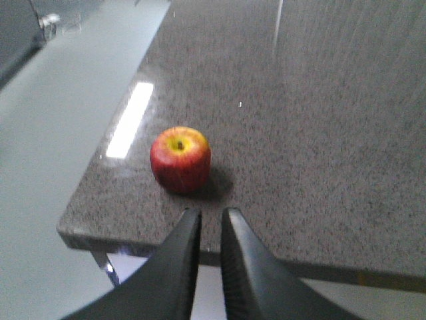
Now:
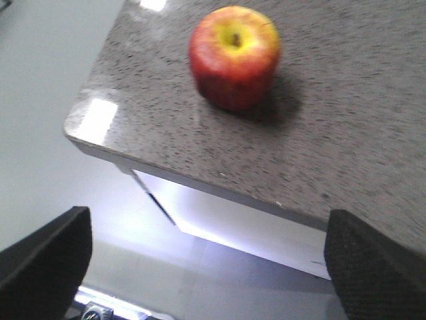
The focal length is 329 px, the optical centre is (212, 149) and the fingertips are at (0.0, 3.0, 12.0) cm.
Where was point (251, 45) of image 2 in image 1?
[189, 147]
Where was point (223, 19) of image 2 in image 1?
[171, 135]
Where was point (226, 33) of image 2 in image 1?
[173, 142]
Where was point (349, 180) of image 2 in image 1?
[273, 227]
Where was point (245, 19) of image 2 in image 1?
[184, 133]
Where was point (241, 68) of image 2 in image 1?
[185, 160]
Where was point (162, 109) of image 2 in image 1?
[134, 201]
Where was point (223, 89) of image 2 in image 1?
[175, 176]
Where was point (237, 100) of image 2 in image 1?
[186, 183]
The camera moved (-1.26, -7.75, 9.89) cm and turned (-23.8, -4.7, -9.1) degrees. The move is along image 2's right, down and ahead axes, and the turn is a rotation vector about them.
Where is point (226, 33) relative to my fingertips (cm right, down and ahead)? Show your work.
In image 1: (173, 142)
Lens distortion: small
Corrected for the turn = (173, 142) rotated by (23.8, 4.7, 9.1) degrees = (211, -8)
Parallax in y = -8 − 33 = -41 px
Pixels from centre = -8 − 149 = -157 px
Depth = (focal length × move down − pixels from centre × move ahead) ÷ parallax = (329 × (-7.75) − (-157) × 9.89) ÷ (-41) = (-2549.75 − (-1552.73)) ÷ (-41) = -997.02 ÷ (-41) = 24.3 cm
Right of the camera = (x − centre x) × depth ÷ focal length = (226 − 212) × 24.3 ÷ 329 = 1.0 cm
Down from the camera = (y − centre y) × depth ÷ focal length = (33 − 149) × 24.3 ÷ 329 = -8.6 cm
Offset = (right, down, depth) − fingertips = (1.0, -8.6, 24.3) − (0.0, 3.0, 12.0) = (1.0, -11.6, 12.3) cm
Would the fingertips close on that exact spot? no
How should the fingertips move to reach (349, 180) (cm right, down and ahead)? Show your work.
In image 1: (273, 227)
Lens distortion: small
Corrected for the turn = (273, 227) rotated by (23.8, 4.7, 9.1) degrees = (298, 100)
Parallax in y = 100 − 180 = -80 px
Pixels from centre = 100 − 149 = -49 px
Depth = (focal length × move down − pixels from centre × move ahead) ÷ parallax = (329 × (-7.75) − (-49) × 9.89) ÷ (-80) = (-2549.75 − (-484.61)) ÷ (-80) = -2065.14 ÷ (-80) = 25.8 cm
Right of the camera = (x − centre x) × depth ÷ focal length = (349 − 212) × 25.8 ÷ 329 = 10.7 cm
Down from the camera = (y − centre y) × depth ÷ focal length = (180 − 149) × 25.8 ÷ 329 = 2.4 cm
Offset = (right, down, depth) − fingertips = (10.7, 2.4, 25.8) − (0.0, 3.0, 12.0) = (10.7, -0.6, 13.8) cm
Would the fingertips close on that exact spot? no
